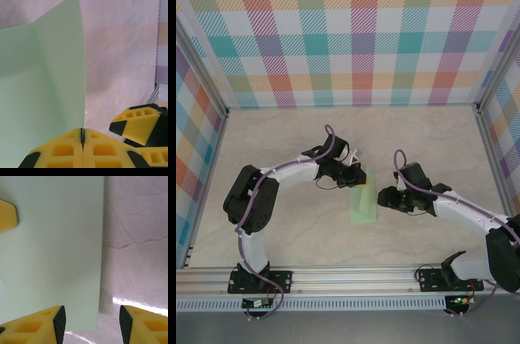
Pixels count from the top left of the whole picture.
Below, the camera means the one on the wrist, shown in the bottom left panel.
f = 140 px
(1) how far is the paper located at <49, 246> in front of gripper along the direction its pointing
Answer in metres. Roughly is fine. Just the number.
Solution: 0.06
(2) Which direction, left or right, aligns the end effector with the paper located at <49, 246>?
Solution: left
